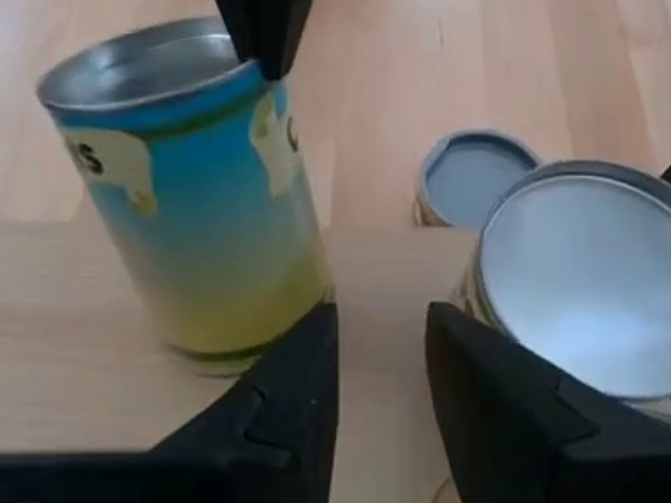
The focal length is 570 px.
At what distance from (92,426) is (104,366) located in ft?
0.077

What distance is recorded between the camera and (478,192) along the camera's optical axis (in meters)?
0.293

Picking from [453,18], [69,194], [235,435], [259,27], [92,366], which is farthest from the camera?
[453,18]

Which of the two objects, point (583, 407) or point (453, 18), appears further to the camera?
point (453, 18)

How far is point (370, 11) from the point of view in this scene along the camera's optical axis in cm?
38.2

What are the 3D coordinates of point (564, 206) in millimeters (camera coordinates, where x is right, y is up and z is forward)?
(65, 13, 161)

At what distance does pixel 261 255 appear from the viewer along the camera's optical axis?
17.1 centimetres

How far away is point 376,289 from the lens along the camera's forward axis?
24.9 cm

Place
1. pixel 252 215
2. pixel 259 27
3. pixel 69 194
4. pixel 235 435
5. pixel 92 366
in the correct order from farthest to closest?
1. pixel 69 194
2. pixel 92 366
3. pixel 252 215
4. pixel 259 27
5. pixel 235 435

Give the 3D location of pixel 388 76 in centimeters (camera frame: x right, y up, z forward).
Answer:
(3.3, 11.1, 35.7)

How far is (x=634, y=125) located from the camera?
341 millimetres

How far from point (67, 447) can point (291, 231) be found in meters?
0.129

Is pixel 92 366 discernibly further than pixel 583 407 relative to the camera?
Yes

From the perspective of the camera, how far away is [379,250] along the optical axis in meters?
0.257

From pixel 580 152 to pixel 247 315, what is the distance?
24.2 centimetres

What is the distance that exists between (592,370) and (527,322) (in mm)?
19

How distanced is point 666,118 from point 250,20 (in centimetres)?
30.4

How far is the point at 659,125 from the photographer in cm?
34.1

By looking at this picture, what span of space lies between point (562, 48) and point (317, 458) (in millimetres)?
368

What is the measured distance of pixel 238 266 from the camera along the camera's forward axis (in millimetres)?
170

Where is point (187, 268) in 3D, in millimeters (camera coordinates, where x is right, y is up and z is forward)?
(-43, -5, 167)

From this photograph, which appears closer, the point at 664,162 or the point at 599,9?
the point at 664,162

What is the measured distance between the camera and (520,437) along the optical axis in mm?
68
